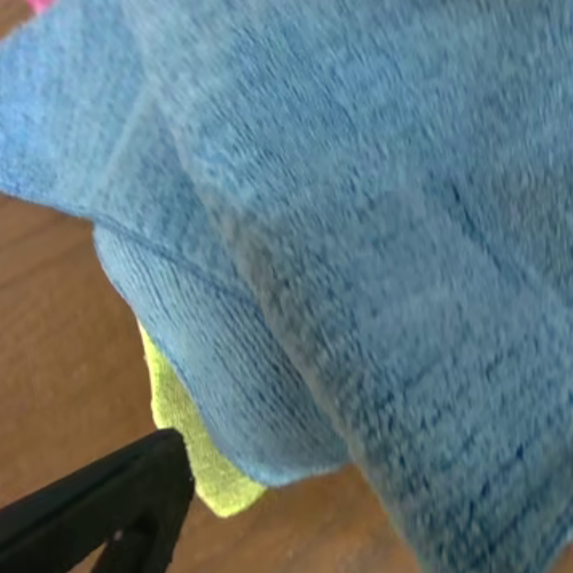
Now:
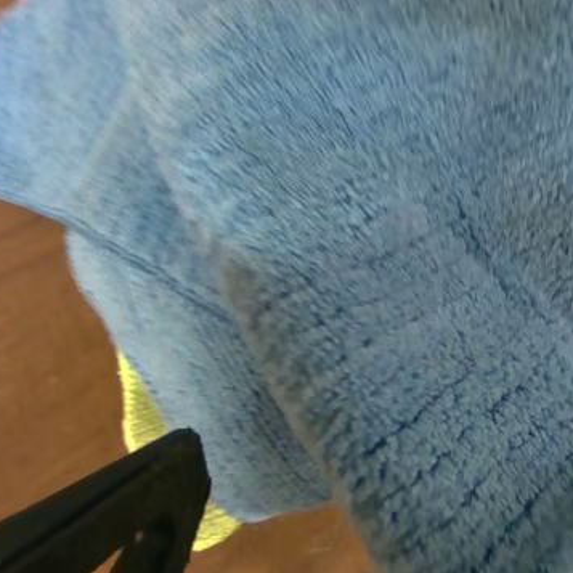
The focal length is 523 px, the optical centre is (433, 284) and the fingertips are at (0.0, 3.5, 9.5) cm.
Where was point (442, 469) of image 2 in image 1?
[443, 420]
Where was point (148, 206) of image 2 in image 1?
[170, 200]
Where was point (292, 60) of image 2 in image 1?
[298, 61]
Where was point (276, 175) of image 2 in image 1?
[288, 167]
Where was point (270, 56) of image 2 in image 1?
[278, 59]
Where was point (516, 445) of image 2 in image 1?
[508, 400]
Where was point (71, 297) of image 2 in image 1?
[98, 289]
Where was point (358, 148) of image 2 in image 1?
[361, 140]
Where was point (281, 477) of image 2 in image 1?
[300, 442]
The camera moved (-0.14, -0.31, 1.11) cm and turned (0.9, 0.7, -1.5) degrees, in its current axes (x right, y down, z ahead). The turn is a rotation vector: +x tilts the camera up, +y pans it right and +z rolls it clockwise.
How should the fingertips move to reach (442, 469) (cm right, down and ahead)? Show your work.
In image 1: (443, 420)
Lens distortion: small
Without the rotation = (443, 420) rotated by (-0.9, -0.7, 1.5) degrees = (433, 429)
Parallax in y = 429 - 469 = -40 px
Pixels from centre = 429 - 284 = 145 px
Depth = (focal length · move down - pixels from centre · move ahead) / parallax = (523 · (-0.31) - 145 · 1.11) / (-40) = (-162.13 - 160.95) / (-40) = -323.08 / (-40) = 8.1 cm
Right of the camera = (x - centre x) · depth / focal length = (442 - 433) · 8.1 / 523 = 0.1 cm
Down from the camera = (y - centre y) · depth / focal length = (469 - 284) · 8.1 / 523 = 2.9 cm
From the fingertips = (right, down, depth) - fingertips = (0.1, 2.9, 8.1) - (0.0, 3.5, 9.5) = (0.1, -0.6, -1.4) cm
Between the fingers? maybe
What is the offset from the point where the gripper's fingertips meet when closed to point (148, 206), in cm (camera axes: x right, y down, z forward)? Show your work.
In image 1: (170, 200)
Lens distortion: small
Without the rotation = (170, 200) rotated by (-0.9, -0.7, 1.5) degrees = (165, 201)
Parallax in x = 165 - 148 = 17 px
Pixels from centre = 165 - 433 = -268 px
Depth = (focal length · move right - pixels from centre · move ahead) / parallax = (523 · (-0.14) - (-268) · 1.11) / 17 = (-73.22 - (-297.48)) / 17 = 224.26 / 17 = 13.2 cm
Right of the camera = (x - centre x) · depth / focal length = (148 - 433) · 13.2 / 523 = -7.2 cm
Down from the camera = (y - centre y) · depth / focal length = (206 - 284) · 13.2 / 523 = -2.0 cm
From the fingertips = (right, down, depth) - fingertips = (-7.2, -2.0, 13.2) - (0.0, 3.5, 9.5) = (-7.2, -5.5, 3.7) cm
Between the fingers? no
